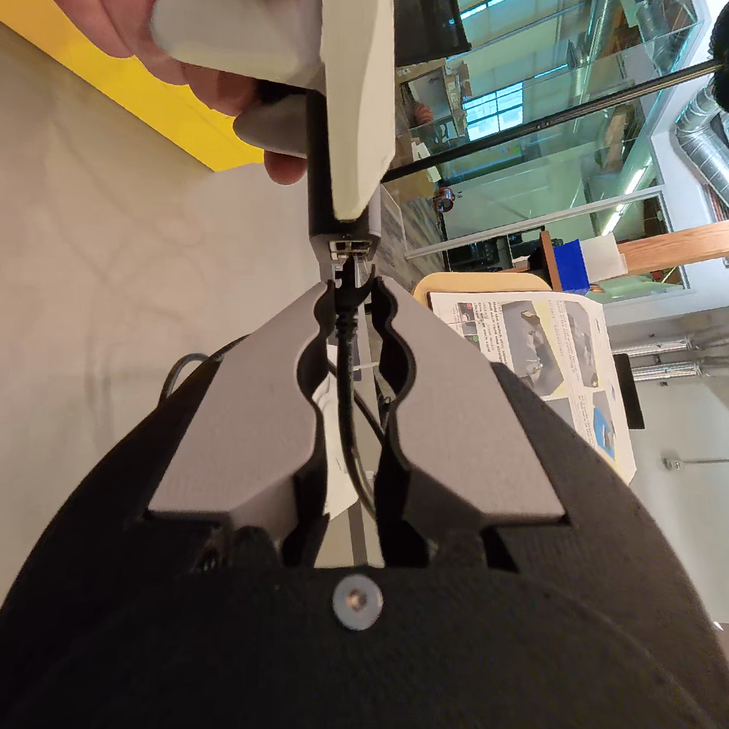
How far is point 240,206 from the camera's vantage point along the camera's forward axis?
0.45 metres

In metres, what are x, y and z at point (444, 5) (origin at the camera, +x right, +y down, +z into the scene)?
(0.235, -1.062, 1.099)

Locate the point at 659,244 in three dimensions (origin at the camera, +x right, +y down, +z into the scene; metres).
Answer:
(1.778, -0.743, 2.442)

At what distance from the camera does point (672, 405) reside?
4072 mm

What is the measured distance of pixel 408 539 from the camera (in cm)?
40.4

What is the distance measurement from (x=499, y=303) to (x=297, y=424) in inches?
19.52

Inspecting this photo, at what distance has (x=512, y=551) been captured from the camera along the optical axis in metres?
0.06

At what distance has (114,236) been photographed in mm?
290

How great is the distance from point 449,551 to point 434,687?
0.02 metres

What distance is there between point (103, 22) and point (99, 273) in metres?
0.19

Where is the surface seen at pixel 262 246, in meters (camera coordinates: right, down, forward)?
(-0.125, -0.146, 0.478)

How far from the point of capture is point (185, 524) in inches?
2.53

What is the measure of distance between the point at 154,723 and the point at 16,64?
36.1 cm

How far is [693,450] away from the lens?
13.199 ft

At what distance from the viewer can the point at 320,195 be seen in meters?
0.11

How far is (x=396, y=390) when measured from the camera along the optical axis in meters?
0.10
